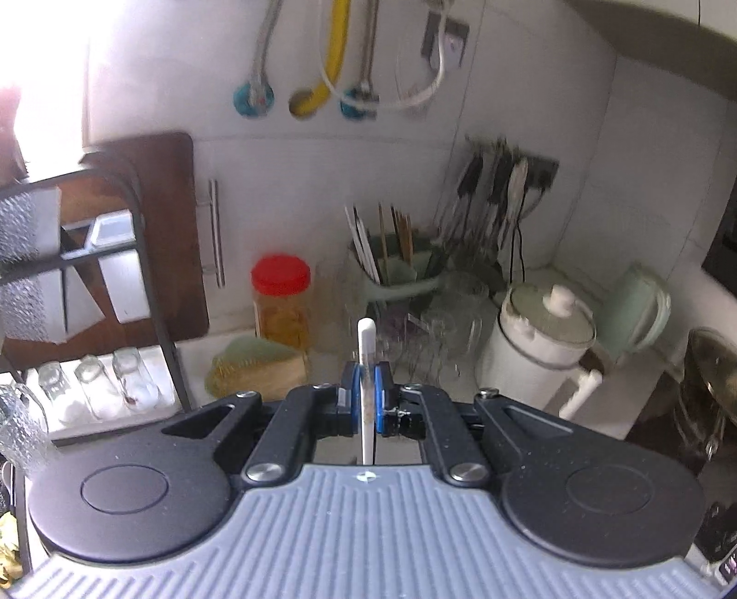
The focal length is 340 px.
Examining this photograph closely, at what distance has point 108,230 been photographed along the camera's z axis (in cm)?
27.9

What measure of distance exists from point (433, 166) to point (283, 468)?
2.092 ft

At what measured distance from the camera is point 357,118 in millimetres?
489

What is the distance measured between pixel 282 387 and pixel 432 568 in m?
0.441

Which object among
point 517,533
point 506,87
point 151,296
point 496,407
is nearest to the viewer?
point 517,533

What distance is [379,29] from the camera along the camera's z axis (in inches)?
16.00

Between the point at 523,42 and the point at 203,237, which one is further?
the point at 523,42

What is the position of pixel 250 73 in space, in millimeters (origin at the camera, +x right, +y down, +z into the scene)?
(-155, -288, 375)

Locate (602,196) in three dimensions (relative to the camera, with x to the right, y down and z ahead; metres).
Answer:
(0.757, -0.307, 0.896)

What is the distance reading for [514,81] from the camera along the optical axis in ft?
1.914

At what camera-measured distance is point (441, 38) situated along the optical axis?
429 mm

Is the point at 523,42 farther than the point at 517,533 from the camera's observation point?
Yes

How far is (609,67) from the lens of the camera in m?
0.689

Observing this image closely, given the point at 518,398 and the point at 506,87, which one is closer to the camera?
the point at 518,398

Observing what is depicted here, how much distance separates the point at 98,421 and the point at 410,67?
2.383ft

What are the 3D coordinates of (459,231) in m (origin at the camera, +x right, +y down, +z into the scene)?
(0.189, -0.122, 0.685)

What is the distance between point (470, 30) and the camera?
471 millimetres

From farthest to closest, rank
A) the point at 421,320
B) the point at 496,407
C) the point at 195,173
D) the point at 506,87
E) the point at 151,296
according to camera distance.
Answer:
the point at 506,87, the point at 421,320, the point at 195,173, the point at 151,296, the point at 496,407

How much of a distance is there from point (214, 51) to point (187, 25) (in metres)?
0.057

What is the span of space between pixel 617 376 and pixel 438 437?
865mm

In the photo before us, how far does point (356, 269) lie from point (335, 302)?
7.1cm

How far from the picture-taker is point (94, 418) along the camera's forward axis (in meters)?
0.373

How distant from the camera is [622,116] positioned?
0.750 meters
